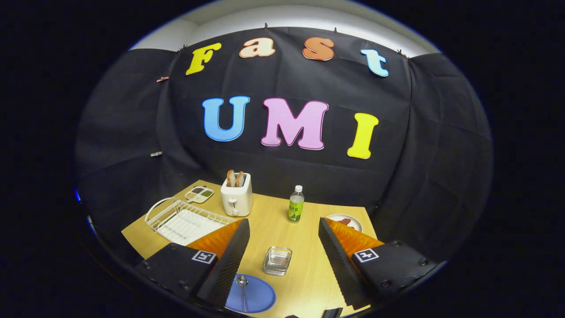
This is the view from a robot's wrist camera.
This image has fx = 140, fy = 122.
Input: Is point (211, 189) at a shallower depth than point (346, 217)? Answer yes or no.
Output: no
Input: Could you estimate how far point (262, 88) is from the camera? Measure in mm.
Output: 686 mm
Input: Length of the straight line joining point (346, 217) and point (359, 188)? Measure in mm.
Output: 320 mm
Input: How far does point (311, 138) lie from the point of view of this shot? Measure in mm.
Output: 768 mm
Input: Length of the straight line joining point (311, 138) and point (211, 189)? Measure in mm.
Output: 669 mm
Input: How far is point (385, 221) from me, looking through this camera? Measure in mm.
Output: 823 mm
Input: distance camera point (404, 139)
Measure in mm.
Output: 717 mm
